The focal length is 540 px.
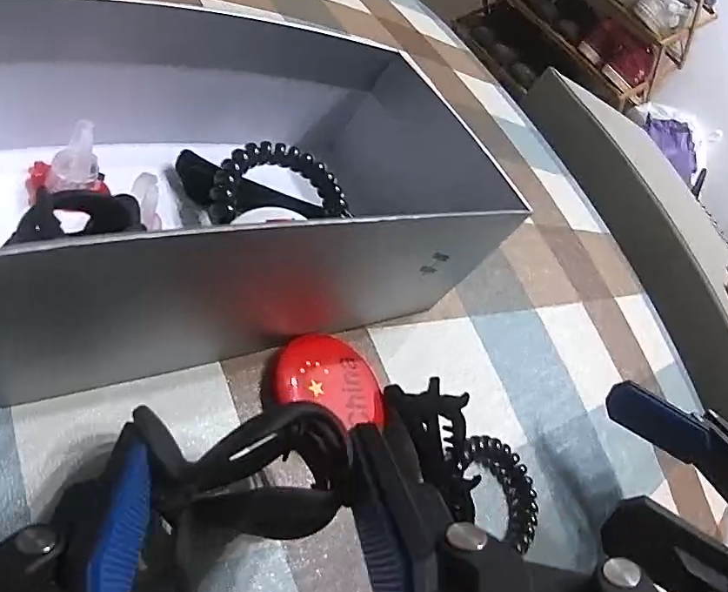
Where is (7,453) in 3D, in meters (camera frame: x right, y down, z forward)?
(-0.085, 0.039, 0.105)

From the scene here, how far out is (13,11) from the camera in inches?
4.37

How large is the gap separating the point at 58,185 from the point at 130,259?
0.081m

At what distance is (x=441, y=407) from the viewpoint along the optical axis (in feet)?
0.587

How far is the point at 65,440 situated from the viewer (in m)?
0.116

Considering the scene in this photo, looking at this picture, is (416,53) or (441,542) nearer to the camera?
(441,542)

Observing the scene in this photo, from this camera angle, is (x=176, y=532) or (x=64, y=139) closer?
(x=176, y=532)

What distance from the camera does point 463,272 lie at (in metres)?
0.209

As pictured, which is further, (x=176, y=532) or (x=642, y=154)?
(x=642, y=154)

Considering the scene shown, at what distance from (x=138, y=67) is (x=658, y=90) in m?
1.659

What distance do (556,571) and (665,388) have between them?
1.100ft

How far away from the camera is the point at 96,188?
6.10 inches

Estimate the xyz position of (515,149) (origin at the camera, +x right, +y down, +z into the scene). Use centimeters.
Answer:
(13.0, -12.0, 42.5)

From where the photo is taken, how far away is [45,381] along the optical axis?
11.0cm

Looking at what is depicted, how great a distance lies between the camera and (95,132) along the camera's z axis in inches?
6.61

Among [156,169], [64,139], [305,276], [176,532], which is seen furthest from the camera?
[156,169]

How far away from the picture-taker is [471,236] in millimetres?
175

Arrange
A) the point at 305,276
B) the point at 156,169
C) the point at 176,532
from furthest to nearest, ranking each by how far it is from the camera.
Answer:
the point at 156,169, the point at 305,276, the point at 176,532

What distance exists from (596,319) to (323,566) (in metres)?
0.260

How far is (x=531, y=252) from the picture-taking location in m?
0.325

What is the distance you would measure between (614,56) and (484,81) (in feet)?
3.565

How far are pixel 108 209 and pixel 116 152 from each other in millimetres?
79

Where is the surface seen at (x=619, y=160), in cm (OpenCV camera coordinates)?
(26.2, -13.2, 48.3)
